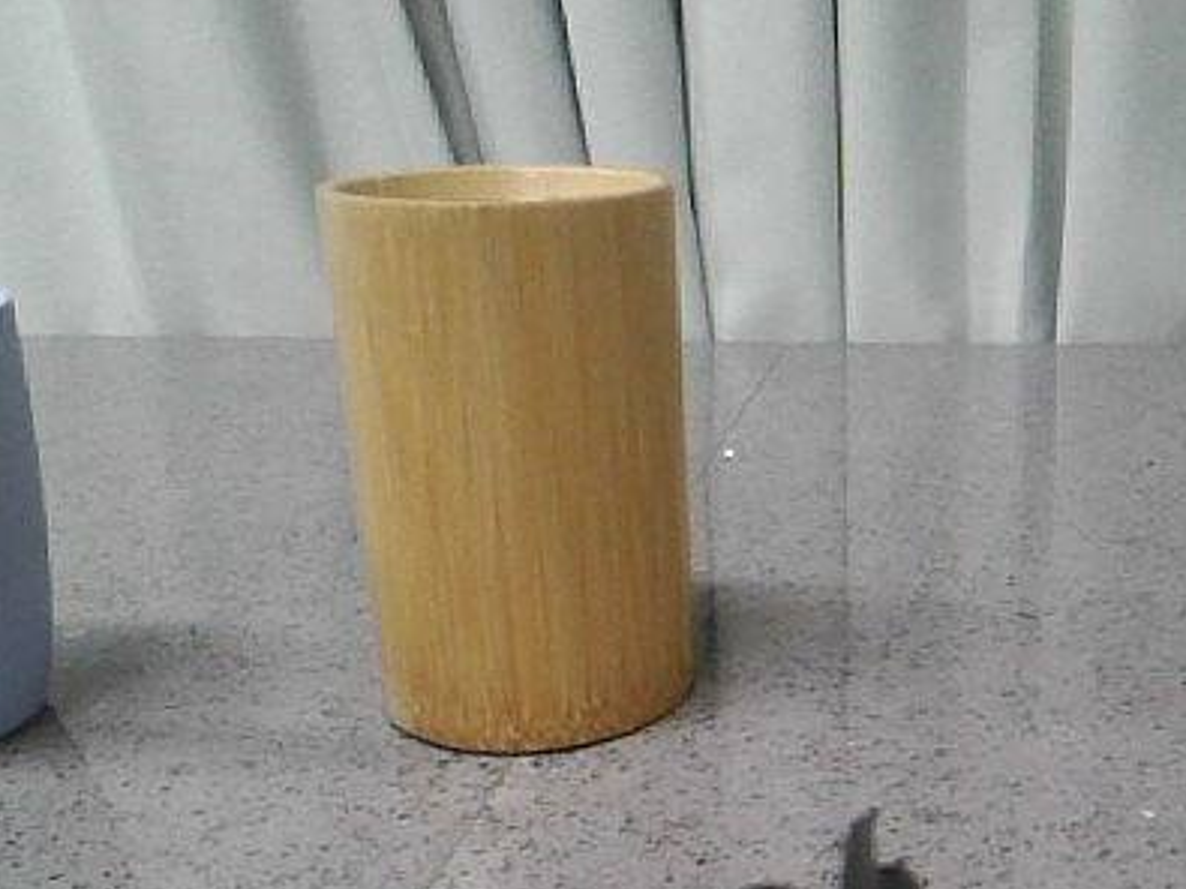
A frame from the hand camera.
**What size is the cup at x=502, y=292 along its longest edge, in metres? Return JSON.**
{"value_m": 0.146}

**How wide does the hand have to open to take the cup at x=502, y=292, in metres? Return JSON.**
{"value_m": 0.077}

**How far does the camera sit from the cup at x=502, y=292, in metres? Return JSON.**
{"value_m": 0.313}

